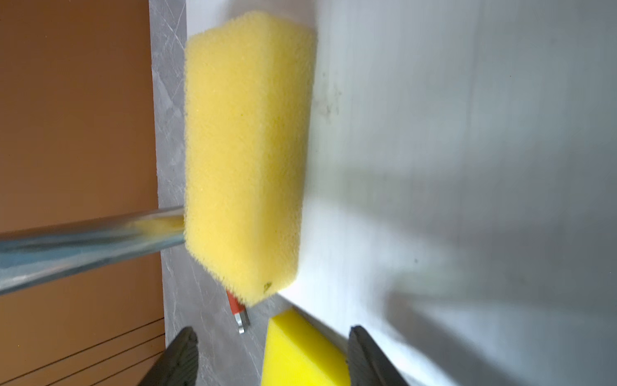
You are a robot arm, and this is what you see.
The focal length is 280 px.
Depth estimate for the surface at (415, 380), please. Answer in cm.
From the look of it, the surface at (415, 380) is 10.3cm from the camera.
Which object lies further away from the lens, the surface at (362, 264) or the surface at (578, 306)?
Of the pair the surface at (362, 264) and the surface at (578, 306), the one farther out is the surface at (362, 264).
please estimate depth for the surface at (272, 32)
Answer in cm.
From where the picture was taken, the surface at (272, 32) is about 9.5cm away.
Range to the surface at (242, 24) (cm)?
The surface at (242, 24) lies at roughly 10.2cm from the camera.
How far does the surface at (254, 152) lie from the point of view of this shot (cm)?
Seen from the camera, the surface at (254, 152) lies at a depth of 10.5cm.
